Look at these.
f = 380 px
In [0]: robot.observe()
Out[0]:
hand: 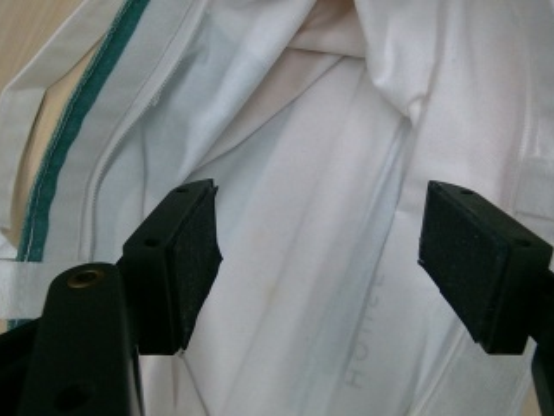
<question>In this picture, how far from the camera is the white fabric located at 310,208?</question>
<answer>That's 215 mm.</answer>
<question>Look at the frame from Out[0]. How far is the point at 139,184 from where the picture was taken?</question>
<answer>Looks like 208 mm.</answer>
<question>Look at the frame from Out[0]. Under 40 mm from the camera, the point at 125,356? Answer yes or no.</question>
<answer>No.</answer>
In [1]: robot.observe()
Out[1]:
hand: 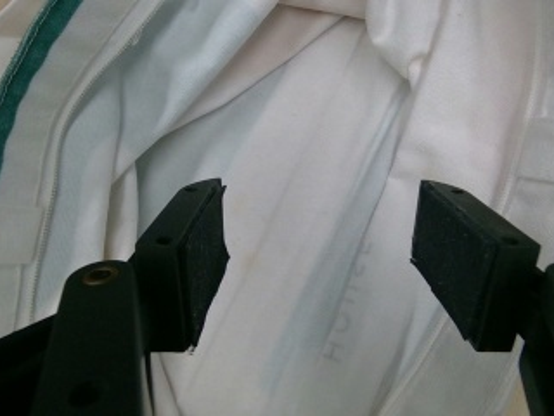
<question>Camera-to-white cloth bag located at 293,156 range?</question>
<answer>Its depth is about 204 mm.</answer>
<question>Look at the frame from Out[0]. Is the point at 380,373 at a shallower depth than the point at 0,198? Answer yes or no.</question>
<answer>Yes.</answer>
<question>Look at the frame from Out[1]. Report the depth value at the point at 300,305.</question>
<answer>187 mm.</answer>
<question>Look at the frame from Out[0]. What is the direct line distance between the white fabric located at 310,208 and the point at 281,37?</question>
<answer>Somewhere around 94 mm.</answer>
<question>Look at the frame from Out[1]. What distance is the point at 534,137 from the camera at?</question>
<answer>Depth: 138 mm.</answer>
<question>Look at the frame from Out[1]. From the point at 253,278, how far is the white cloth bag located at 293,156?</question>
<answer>It comes to 68 mm.</answer>
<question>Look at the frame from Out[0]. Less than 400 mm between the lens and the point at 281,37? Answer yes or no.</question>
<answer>Yes.</answer>
